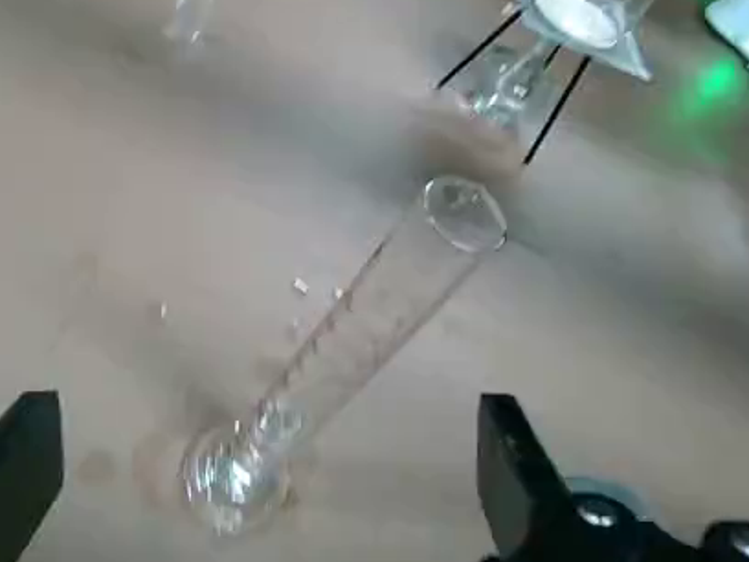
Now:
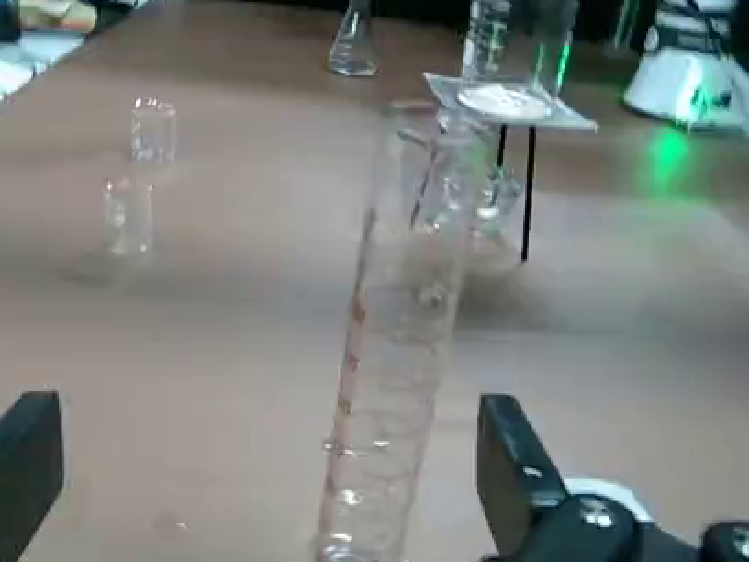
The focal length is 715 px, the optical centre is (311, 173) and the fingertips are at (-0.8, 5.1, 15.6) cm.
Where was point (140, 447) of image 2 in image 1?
[147, 239]
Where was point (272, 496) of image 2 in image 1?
[244, 317]
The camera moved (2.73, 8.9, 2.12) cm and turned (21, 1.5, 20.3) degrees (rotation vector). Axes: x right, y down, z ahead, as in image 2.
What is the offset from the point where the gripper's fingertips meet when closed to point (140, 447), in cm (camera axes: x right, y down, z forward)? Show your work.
Same point in image 1: (147, 239)
Lens distortion: small
Without the rotation = (147, 239) rotated by (-21, -1.5, -20.3) degrees = (193, 589)
Disparity in y = 589 - 447 = 142 px
Pixels from centre = 589 - 173 = 416 px
Depth = (focal length * move down - pixels from centre * move ahead) / disparity = (715 * 8.9 - 416 * 2.12) / 142 = (6363.5 - 881.92) / 142 = 5481.58 / 142 = 38.6 cm
Right of the camera = (x - centre x) * depth / focal length = (140 - 311) * 38.6 / 715 = -9.2 cm
Down from the camera = (y - centre y) * depth / focal length = (447 - 173) * 38.6 / 715 = 14.8 cm
Offset = (right, down, depth) - fingertips = (-9.2, 14.8, 38.6) - (-0.8, 5.1, 15.6) = (-8.4, 9.7, 23.0) cm
If I closed now, would that point be between the fingertips? no
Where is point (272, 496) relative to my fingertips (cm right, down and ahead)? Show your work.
Same point in image 1: (244, 317)
Lens distortion: small
Without the rotation = (244, 317) rotated by (-21, -1.5, -20.3) degrees = (328, 643)
Disparity in y = 643 - 496 = 147 px
Pixels from centre = 643 - 173 = 470 px
Depth = (focal length * move down - pixels from centre * move ahead) / disparity = (715 * 8.9 - 470 * 2.12) / 147 = (6363.5 - 996.4) / 147 = 5367.1 / 147 = 36.5 cm
Right of the camera = (x - centre x) * depth / focal length = (272 - 311) * 36.5 / 715 = -2.0 cm
Down from the camera = (y - centre y) * depth / focal length = (496 - 173) * 36.5 / 715 = 16.5 cm
Offset = (right, down, depth) - fingertips = (-2.0, 16.5, 36.5) - (-0.8, 5.1, 15.6) = (-1.2, 11.4, 20.9) cm
If I closed now, would that point be between the fingertips? no
